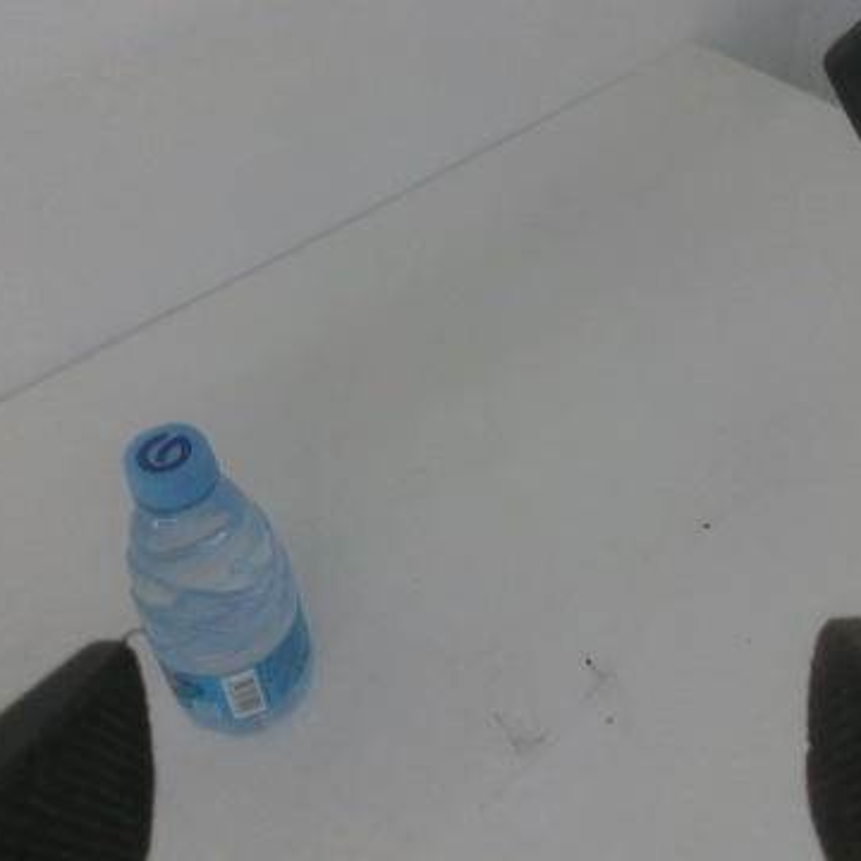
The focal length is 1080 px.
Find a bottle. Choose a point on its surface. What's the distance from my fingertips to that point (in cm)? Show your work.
Where the fingertips would meet: pixel (490, 696), depth ≈ 11.9 cm
Bottle: pixel (214, 587), depth ≈ 41.0 cm
Ahead = object depth - fingertip depth = 41.0 - 11.9 = 29.1 cm
Right of the fingertips ≈ -9.6 cm
Down from the fingertips ≈ 2.8 cm
Straight-line distance = √(ahead² + right² + down²) = √(29.1² + (-9.6)² + 2.8²) = 30.8 cm
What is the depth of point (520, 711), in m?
0.491
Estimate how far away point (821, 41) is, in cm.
93.0
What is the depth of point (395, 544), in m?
0.559
